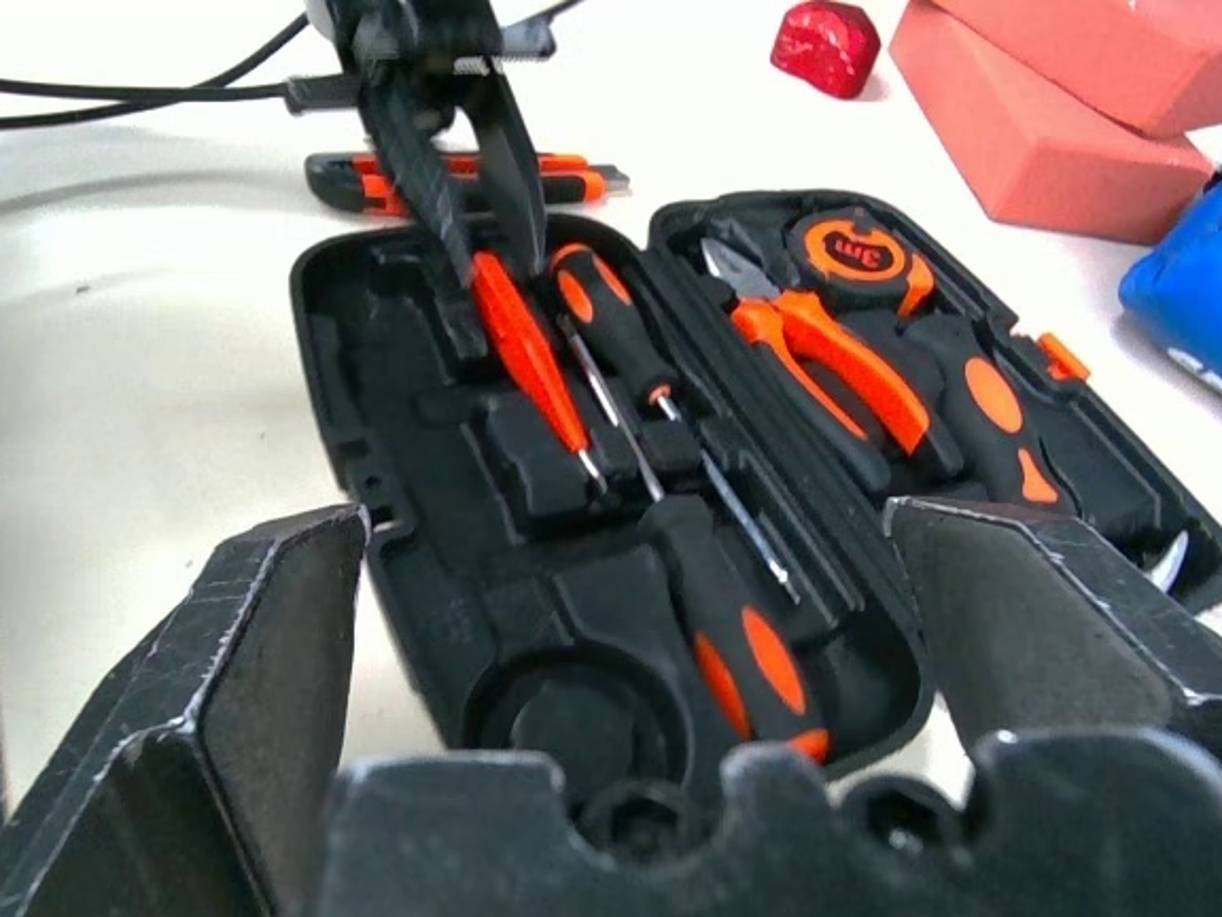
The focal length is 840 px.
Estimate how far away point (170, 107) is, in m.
0.394
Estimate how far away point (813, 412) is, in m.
0.296
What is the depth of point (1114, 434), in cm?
31.8
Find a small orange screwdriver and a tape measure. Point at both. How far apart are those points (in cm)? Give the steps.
Small orange screwdriver: at (520, 340), depth ~ 29.8 cm
Tape measure: at (860, 266), depth ~ 35.5 cm
Gap across the image ~ 14.7 cm
Depth gap = 35.5 - 29.8 = 5.7 cm
Straight-line distance = sqrt(gap across the image**2 + depth gap**2) = sqrt(14.7**2 + 5.7**2) = 15.8 cm
